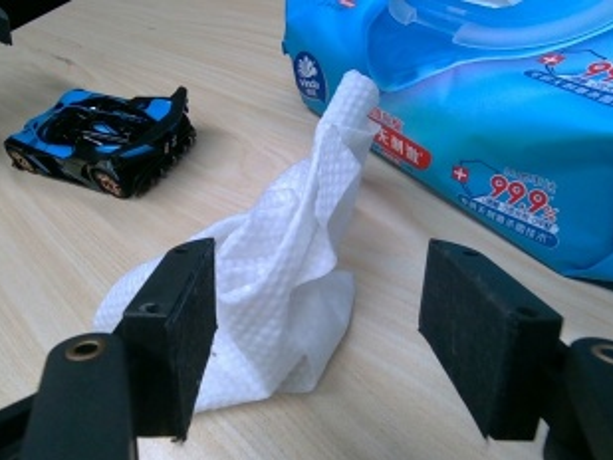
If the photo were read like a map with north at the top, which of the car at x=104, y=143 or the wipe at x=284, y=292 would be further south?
The wipe
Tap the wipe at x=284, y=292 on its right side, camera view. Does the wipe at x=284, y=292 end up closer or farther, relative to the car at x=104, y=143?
Closer
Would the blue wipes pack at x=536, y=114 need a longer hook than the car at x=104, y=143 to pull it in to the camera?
No
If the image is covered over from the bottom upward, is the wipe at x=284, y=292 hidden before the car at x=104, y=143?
Yes
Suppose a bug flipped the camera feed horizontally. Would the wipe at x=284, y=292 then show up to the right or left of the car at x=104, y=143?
Left
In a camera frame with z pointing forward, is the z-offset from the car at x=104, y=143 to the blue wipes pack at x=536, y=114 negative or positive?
Negative
